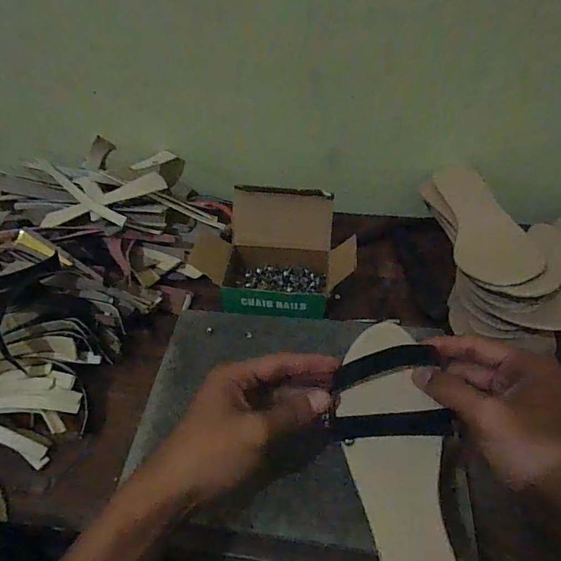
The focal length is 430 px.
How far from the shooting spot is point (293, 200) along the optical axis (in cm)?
50.7

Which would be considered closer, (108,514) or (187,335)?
(108,514)

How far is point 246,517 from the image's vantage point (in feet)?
1.15

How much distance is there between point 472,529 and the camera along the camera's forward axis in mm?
339

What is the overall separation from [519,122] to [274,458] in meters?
0.51

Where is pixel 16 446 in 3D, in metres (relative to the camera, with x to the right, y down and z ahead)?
(-0.244, 0.154, 0.399)

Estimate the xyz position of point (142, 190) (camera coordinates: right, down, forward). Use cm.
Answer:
(-16.3, -10.6, 51.0)

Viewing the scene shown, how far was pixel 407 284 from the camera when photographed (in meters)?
0.53

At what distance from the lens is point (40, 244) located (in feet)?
1.73

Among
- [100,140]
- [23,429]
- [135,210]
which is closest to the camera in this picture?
[23,429]

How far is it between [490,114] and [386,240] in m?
0.21

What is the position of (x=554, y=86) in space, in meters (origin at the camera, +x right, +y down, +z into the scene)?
(0.337, -0.238, 0.529)

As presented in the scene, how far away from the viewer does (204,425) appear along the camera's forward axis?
11.20 inches

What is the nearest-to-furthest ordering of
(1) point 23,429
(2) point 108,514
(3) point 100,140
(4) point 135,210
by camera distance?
(2) point 108,514, (1) point 23,429, (4) point 135,210, (3) point 100,140

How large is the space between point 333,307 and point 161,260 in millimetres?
221

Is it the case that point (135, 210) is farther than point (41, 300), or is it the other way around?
point (135, 210)

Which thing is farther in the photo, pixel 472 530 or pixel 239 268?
pixel 239 268

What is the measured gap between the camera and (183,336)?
0.47 metres

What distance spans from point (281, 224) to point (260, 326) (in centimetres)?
12.4

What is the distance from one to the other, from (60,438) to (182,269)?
228 millimetres

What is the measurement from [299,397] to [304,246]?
237 millimetres

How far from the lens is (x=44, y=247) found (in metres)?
0.53

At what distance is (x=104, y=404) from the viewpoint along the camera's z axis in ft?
1.43
